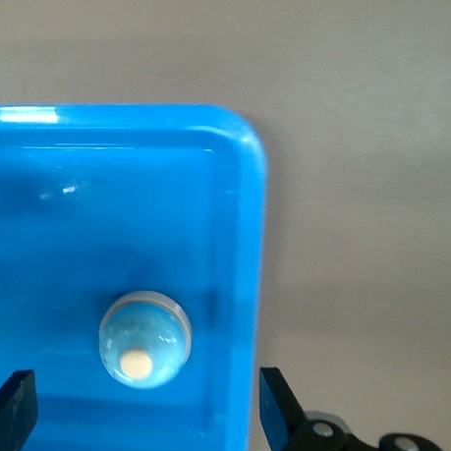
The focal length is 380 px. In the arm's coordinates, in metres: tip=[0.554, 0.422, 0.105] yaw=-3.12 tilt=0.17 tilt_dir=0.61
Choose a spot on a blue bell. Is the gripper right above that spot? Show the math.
Blue bell: at (144, 340)
Going straight down, the gripper lands at: (176, 292)
Offset right in the picture ≈ -0.015 m
Offset up in the picture ≈ -0.020 m
Picture right, in the arm's axes = (cos(yaw), sin(yaw)) = (cos(-3.12), sin(-3.12)) = (-1.000, -0.022)
Picture up, in the arm's axes = (-sin(yaw), cos(yaw)) = (0.022, -1.000)
Move = offset right * picture right + offset up * picture up = -0.015 * (-1.000, -0.022) + (-0.020) * (0.022, -1.000) = (0.015, 0.020) m
Goal = tip + move = (0.554, 0.422) + (0.015, 0.020) = (0.569, 0.442) m
Length of the move = sqrt(0.015^2 + 0.020^2) = 0.025 m
Lined up (within 0.02 m)? 0.025 >= 0.02, so no
